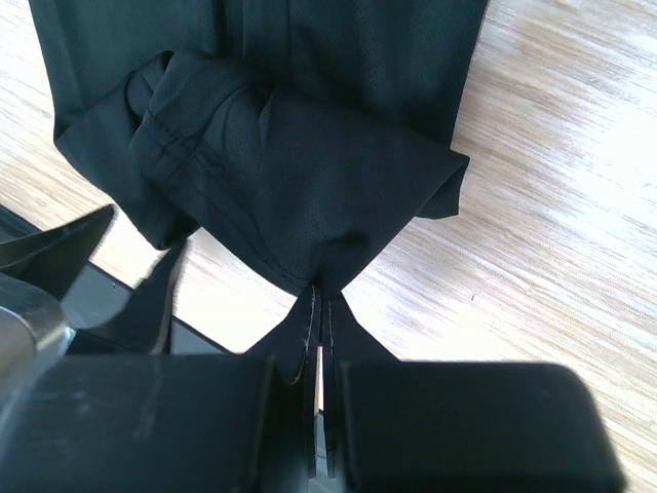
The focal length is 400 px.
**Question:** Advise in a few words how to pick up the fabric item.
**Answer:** Pinch a fold and lift gently.

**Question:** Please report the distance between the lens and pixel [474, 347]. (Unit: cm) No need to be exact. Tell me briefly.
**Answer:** Close to 20 centimetres.

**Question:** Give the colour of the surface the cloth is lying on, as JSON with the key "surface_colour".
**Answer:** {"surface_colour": "light beige"}

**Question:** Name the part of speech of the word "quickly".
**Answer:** The word "quickly" is an adverb.

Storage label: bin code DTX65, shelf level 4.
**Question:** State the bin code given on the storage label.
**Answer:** The bin code is DTX65.

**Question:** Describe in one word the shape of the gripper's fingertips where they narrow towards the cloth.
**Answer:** Tapered

